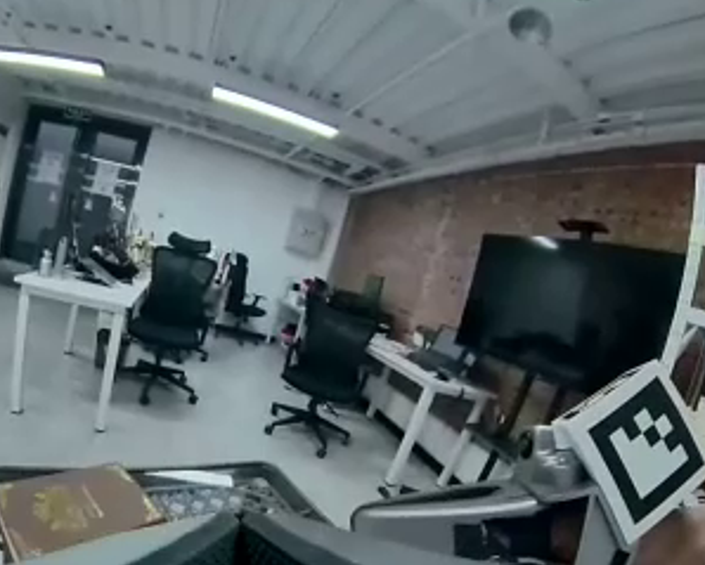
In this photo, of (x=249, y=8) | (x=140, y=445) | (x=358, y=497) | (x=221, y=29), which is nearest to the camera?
(x=140, y=445)

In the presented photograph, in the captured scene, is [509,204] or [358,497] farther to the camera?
[509,204]

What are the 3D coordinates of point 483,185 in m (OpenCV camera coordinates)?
(1.182, -0.864, 3.310)

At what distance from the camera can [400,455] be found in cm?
219.8

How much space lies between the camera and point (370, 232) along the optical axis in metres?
4.839

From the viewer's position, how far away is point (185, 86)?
3.596 meters

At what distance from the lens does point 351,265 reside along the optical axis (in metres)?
5.019

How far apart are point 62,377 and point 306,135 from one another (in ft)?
12.377

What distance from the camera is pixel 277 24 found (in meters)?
2.471

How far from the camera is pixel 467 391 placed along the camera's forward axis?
2.290 metres

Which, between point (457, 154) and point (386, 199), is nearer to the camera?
point (457, 154)

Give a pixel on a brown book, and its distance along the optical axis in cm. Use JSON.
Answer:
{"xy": [69, 507], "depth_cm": 31.7}

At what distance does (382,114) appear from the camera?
12.041 feet

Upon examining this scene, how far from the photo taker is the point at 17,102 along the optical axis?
319.4 centimetres

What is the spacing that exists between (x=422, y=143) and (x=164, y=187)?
3.374m

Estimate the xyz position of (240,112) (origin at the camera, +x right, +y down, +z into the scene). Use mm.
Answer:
(-1202, -2041, 3947)

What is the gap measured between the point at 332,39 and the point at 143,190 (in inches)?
131.33

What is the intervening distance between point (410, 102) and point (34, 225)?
4976 millimetres
